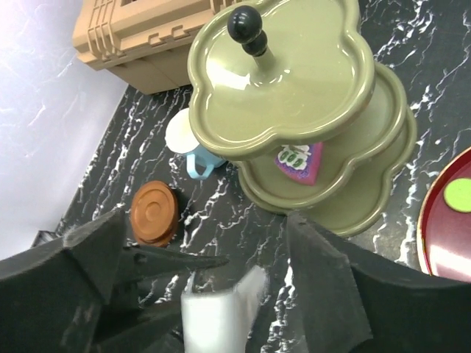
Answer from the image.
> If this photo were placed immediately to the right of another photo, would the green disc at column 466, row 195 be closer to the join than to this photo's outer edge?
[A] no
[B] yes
A
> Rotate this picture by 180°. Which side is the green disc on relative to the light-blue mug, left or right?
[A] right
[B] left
B
